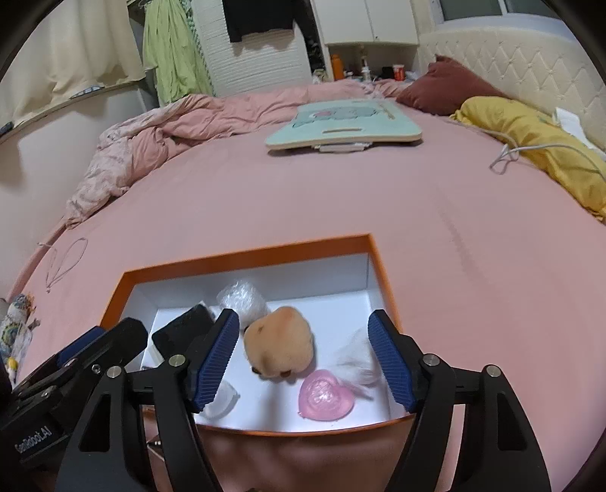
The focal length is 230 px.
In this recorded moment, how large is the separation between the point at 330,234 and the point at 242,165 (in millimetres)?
361

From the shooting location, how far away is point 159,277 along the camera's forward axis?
7.64 inches

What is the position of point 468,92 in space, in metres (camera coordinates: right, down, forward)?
(0.583, -0.565, 0.503)

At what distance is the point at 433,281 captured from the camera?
19.2 centimetres

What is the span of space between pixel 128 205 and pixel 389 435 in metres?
0.783

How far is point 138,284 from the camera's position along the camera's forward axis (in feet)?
0.659

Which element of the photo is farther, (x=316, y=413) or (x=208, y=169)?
(x=208, y=169)

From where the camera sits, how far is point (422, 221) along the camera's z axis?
0.833 ft

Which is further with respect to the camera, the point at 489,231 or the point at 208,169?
the point at 208,169

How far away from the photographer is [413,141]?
0.463m

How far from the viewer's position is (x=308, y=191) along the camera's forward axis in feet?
1.176

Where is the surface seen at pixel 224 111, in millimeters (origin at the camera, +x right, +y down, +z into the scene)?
(-363, -670, 909)

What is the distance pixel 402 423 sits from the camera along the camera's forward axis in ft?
0.379

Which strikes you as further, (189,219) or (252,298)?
(189,219)

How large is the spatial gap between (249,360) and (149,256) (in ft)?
0.906

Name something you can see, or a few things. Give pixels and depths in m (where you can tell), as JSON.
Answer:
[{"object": "pink heart", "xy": [326, 396], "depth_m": 0.136}, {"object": "rumpled pink duvet", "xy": [159, 144], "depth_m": 0.810}, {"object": "tan plush", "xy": [280, 346], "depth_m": 0.152}, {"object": "white furry tuft", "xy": [356, 360], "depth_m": 0.151}, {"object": "white cable", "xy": [547, 145]}, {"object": "orange box", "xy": [242, 257], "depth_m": 0.179}]

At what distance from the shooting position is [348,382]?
5.75 inches

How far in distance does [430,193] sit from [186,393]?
13.89 inches
